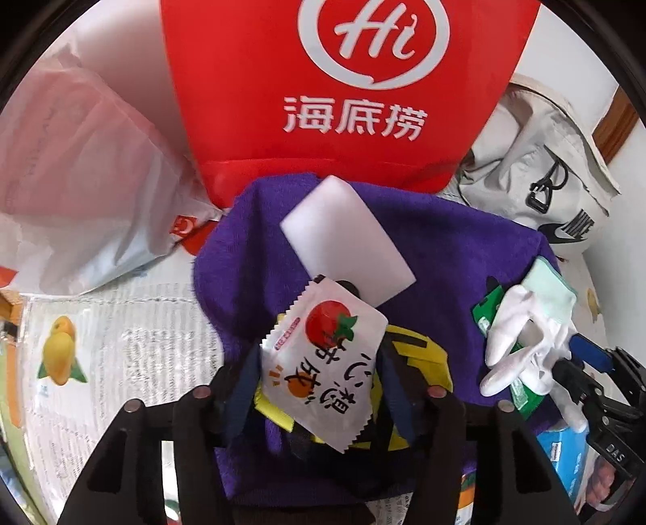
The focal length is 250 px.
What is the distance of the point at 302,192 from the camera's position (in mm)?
169

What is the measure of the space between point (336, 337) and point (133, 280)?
0.559ft

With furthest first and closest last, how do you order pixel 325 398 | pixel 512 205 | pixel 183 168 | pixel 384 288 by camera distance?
pixel 512 205, pixel 183 168, pixel 384 288, pixel 325 398

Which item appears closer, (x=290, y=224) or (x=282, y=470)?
(x=282, y=470)

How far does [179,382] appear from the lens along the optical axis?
140 mm

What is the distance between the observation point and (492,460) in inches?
1.85

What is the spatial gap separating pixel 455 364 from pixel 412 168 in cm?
16.2

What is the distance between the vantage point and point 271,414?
11.5 cm

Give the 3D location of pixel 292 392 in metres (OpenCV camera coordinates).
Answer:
(-0.012, 0.052, 0.106)

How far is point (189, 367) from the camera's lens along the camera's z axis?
0.477 ft

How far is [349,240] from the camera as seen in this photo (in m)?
0.14

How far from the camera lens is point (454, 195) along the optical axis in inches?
9.99

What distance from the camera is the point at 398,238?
0.20 metres

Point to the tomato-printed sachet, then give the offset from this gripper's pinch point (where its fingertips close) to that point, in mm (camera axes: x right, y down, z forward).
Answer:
[323,364], offset (2, 3, -23)

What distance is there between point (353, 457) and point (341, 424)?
1.45 inches

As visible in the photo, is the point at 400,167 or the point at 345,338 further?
the point at 400,167

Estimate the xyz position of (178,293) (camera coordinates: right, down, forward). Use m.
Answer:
(-0.105, 0.010, 0.164)

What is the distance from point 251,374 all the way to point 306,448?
61mm
